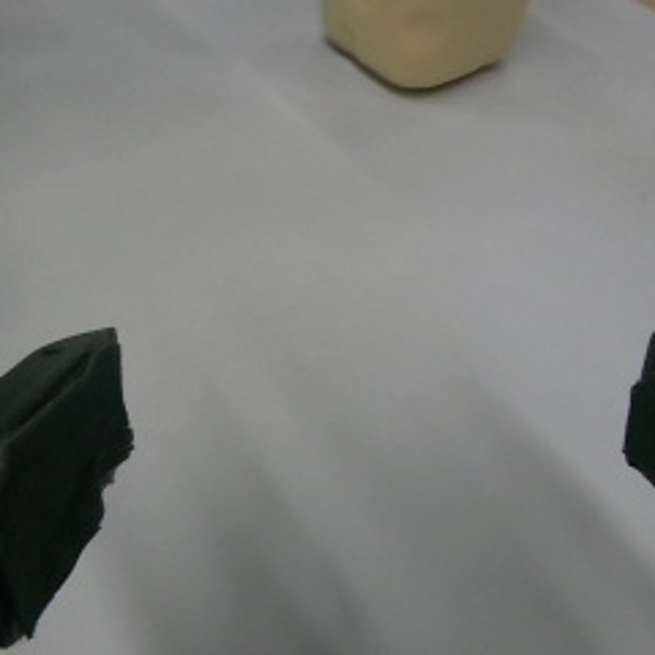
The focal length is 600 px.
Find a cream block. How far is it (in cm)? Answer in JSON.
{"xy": [424, 42], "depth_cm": 26.8}
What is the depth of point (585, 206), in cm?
25.2
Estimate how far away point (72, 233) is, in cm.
22.4
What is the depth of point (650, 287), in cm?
22.5
